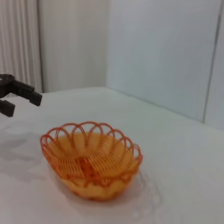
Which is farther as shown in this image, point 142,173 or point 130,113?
point 130,113

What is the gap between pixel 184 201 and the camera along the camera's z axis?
335 mm

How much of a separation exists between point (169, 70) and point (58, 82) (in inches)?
44.33

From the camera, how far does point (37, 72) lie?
190.6 cm

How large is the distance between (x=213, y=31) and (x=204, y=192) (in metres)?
0.338

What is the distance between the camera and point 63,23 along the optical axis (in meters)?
1.487

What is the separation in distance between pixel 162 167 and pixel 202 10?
0.343 meters

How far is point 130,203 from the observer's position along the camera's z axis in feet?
1.078

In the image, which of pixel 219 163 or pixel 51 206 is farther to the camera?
pixel 219 163

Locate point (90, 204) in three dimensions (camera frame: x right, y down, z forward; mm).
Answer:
(-24, 106, 325)

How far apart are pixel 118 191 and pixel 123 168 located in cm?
5.3

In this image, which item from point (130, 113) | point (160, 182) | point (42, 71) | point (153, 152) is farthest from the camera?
point (42, 71)

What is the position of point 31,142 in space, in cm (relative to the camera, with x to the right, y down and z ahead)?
(-14.0, 5.3, 48.8)

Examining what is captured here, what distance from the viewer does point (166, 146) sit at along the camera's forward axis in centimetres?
48.2

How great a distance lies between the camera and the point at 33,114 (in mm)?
633

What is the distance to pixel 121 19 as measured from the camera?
2.625 ft

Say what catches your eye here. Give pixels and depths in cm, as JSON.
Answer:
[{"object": "basket", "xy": [92, 161], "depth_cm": 40.8}]

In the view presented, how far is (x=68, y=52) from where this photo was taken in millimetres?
1487
